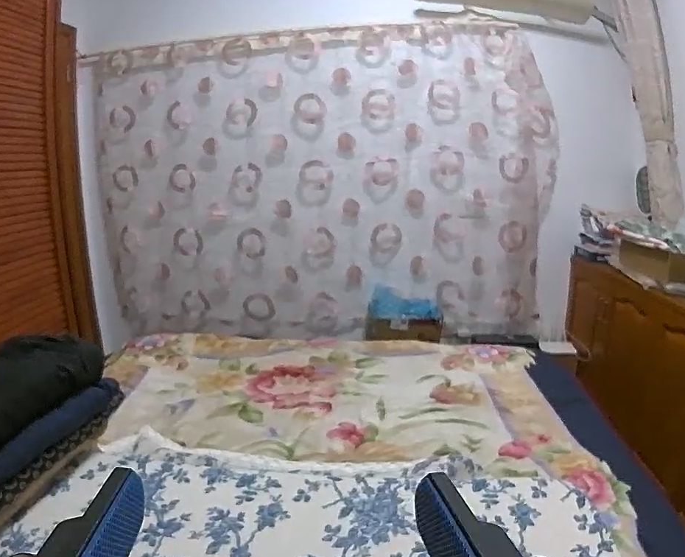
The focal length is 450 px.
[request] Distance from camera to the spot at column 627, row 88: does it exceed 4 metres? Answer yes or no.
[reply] no
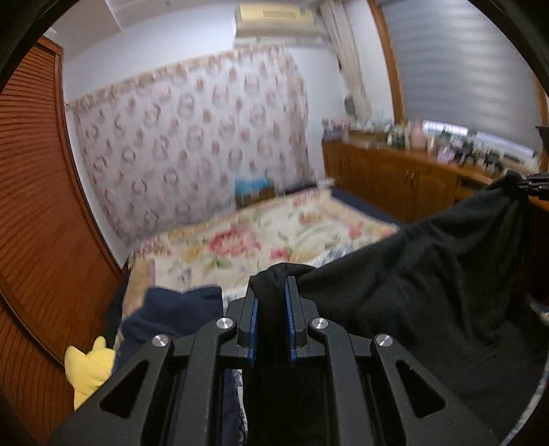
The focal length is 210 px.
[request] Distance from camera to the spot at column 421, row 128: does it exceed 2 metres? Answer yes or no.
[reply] no
